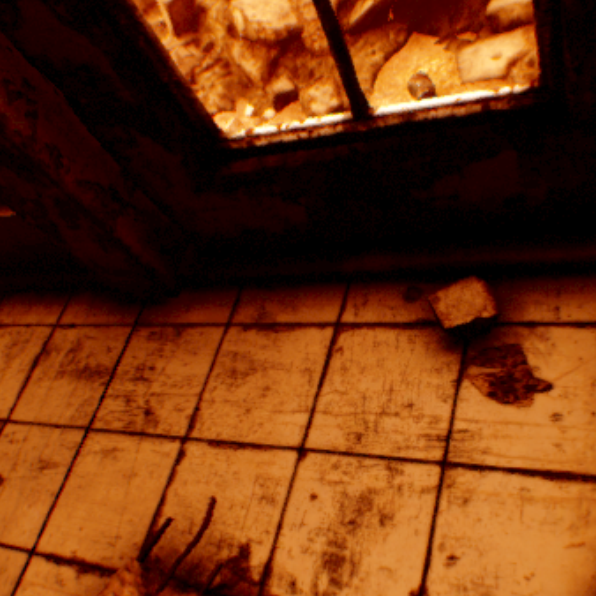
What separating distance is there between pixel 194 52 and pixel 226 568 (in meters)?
18.6

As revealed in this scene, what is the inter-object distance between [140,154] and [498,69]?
1274 centimetres

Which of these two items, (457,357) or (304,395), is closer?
(457,357)

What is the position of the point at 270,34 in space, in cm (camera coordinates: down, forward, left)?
(-663, 1636, 52)

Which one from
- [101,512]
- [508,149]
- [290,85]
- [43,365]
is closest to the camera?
[508,149]

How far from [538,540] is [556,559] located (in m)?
0.07

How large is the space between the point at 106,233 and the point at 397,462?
1579mm

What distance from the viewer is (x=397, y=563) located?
1655 mm

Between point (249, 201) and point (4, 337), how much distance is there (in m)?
1.80

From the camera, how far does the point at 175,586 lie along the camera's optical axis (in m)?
1.88

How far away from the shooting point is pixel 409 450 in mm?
1871

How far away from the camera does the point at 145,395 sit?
2.62 metres

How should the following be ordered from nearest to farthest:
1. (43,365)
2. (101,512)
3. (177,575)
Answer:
1. (177,575)
2. (101,512)
3. (43,365)

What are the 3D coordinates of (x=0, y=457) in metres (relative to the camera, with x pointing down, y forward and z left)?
(0.78, 2.81, 1.39)

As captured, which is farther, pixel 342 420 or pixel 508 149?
pixel 342 420

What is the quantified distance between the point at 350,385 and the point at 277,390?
32 cm

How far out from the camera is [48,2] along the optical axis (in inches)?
78.9

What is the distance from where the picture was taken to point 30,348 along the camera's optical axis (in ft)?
10.6

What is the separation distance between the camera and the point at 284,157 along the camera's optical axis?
88.3 inches

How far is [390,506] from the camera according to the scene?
70.0 inches

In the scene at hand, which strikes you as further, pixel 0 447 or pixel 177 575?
pixel 0 447

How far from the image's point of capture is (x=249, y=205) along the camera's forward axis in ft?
8.09

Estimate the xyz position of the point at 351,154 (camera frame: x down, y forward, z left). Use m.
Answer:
(-0.49, 2.10, -0.21)
